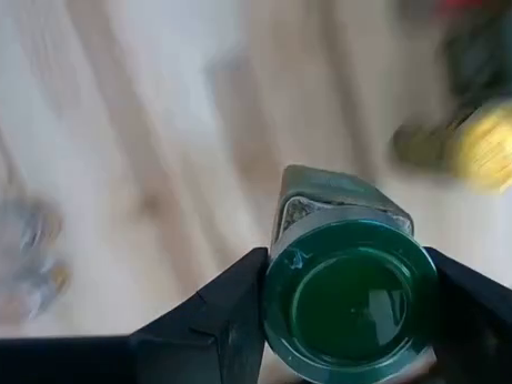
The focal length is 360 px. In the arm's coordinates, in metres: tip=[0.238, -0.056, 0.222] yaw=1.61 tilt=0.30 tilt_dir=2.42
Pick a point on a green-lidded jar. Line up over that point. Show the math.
Green-lidded jar: at (350, 297)
Going straight down, the gripper lands at: (345, 263)
Gap right in the image: about -0.006 m
Gap up in the image: about -0.001 m
Image right, in the arm's axes = (cos(yaw), sin(yaw)) = (cos(1.61), sin(1.61)) = (-0.039, 0.999)
Image up, in the arm's axes = (-sin(yaw), cos(yaw)) = (-0.999, -0.039)
Move = gap right * image right + gap up * image up = -0.006 * (-0.039, 0.999) + (-0.001) * (-0.999, -0.039) = (0.001, -0.006) m
Target = tip + move = (0.238, -0.056) + (0.001, -0.006) = (0.239, -0.062) m
Length of the move = sqrt(0.001^2 + (-0.006)^2) = 0.006 m
Already lined up (within 0.02 m)? 0.006 < 0.02, so yes
